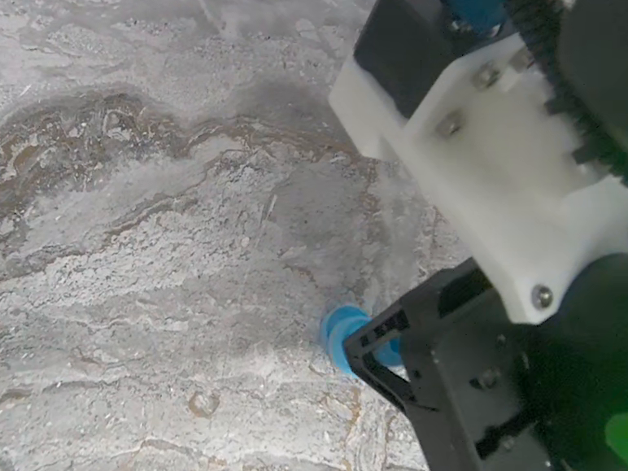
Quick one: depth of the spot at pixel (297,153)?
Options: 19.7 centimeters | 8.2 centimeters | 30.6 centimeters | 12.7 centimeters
30.6 centimeters
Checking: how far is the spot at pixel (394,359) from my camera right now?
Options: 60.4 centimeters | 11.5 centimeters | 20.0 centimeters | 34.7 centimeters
20.0 centimeters
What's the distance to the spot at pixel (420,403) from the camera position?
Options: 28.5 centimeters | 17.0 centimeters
17.0 centimeters
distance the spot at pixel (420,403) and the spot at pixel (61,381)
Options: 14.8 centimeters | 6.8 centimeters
14.8 centimeters
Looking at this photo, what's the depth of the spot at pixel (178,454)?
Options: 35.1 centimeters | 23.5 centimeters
23.5 centimeters
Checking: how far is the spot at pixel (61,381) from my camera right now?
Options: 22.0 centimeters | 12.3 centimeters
22.0 centimeters
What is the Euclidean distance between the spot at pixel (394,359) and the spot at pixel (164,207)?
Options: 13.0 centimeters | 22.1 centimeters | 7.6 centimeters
13.0 centimeters
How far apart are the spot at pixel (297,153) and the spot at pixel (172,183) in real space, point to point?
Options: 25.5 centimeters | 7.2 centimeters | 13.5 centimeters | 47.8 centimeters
7.2 centimeters
